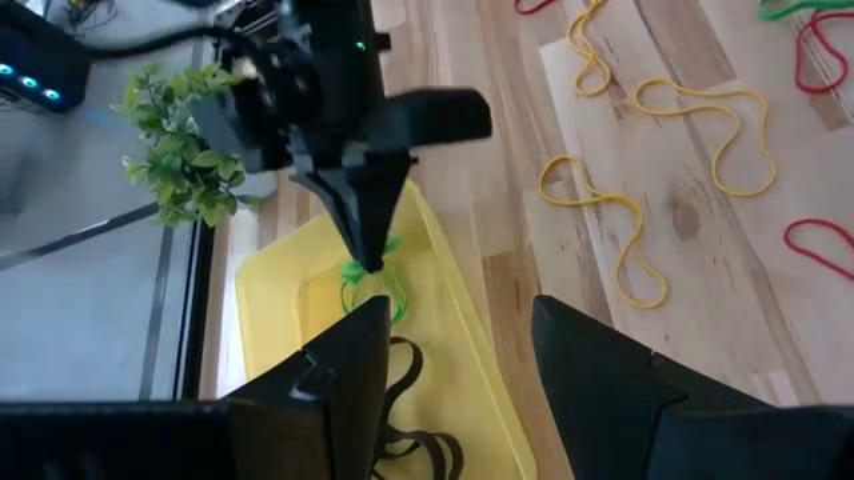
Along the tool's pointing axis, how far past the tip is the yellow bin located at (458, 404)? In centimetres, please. Approximately 17 cm.
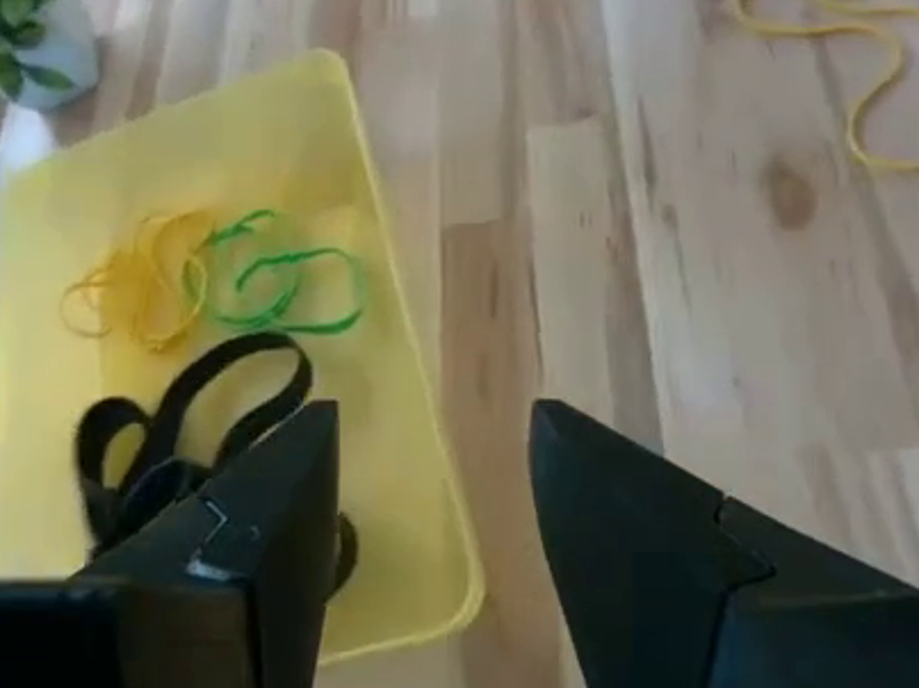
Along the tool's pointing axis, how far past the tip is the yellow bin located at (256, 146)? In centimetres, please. Approximately 29 cm.
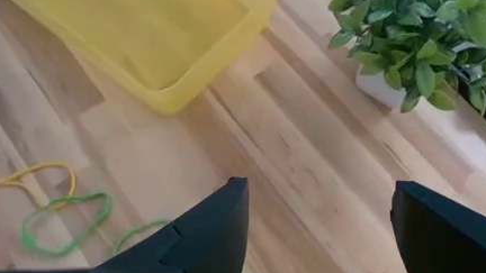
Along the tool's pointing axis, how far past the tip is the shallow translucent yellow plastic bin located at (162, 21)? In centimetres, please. Approximately 32 cm.
